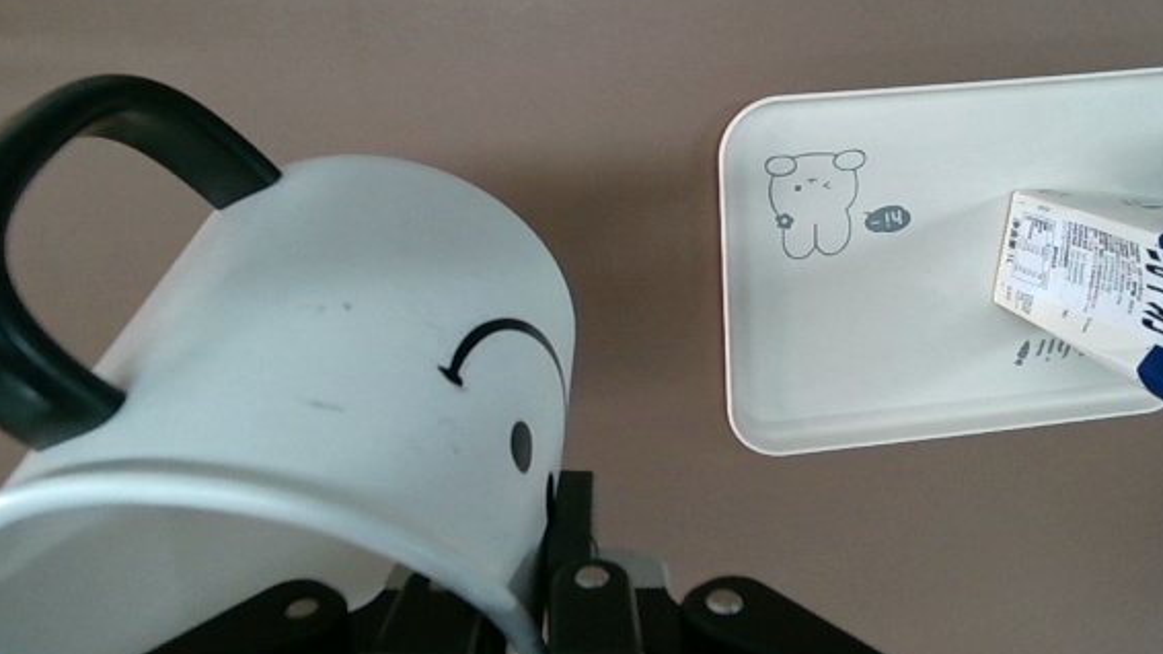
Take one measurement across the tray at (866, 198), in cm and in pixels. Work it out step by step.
Physical size ≈ 21.8 cm
Edges: (963, 85), (989, 429)
Size in the image = √((989 - 963)² + (429 - 85)²) = 345 px
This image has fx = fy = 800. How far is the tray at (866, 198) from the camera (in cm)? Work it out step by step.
Depth = focal length · physical size / size in the image = 800 · 21.8 / 345 = 50.6 cm
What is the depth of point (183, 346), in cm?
12.0
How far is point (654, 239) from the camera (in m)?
0.460
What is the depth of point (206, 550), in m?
0.155
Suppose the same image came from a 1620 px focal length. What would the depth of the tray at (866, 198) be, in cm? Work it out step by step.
Depth = focal length · physical size / size in the image = 1620 · 21.8 / 345 = 102.4 cm
